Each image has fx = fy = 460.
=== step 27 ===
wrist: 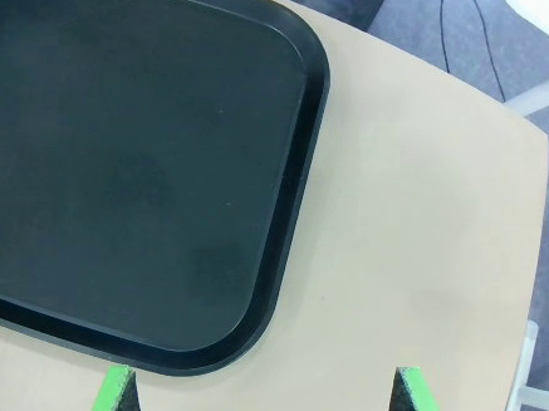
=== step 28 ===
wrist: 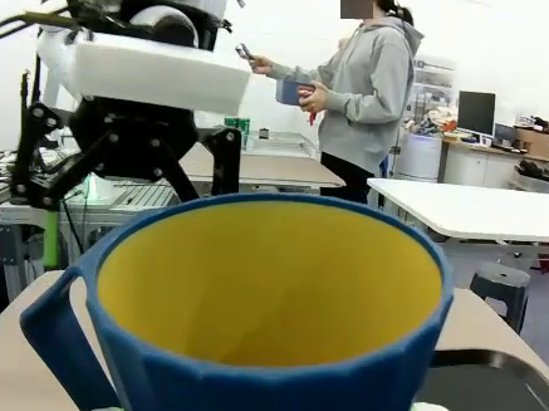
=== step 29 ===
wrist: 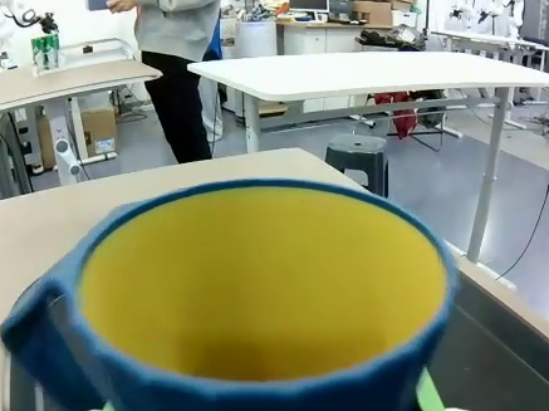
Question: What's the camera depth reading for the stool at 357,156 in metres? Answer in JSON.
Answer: {"answer_m": 1.928}

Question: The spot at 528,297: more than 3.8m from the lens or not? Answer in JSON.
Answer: {"answer": false}

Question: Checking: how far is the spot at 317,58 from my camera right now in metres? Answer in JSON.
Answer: {"answer_m": 1.340}

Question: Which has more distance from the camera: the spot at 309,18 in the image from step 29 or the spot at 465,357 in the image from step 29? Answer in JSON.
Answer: {"answer": "spot at 309,18 in the image from step 29"}

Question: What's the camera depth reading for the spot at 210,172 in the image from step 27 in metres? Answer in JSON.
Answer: {"answer_m": 0.294}

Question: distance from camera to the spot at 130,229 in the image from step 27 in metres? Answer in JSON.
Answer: {"answer_m": 0.276}

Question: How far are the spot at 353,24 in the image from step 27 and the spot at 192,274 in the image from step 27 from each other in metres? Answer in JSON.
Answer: {"answer_m": 1.069}

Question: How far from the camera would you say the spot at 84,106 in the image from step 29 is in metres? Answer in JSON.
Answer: {"answer_m": 3.058}

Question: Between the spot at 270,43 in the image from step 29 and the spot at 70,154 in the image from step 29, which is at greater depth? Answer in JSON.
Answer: {"answer": "spot at 270,43 in the image from step 29"}

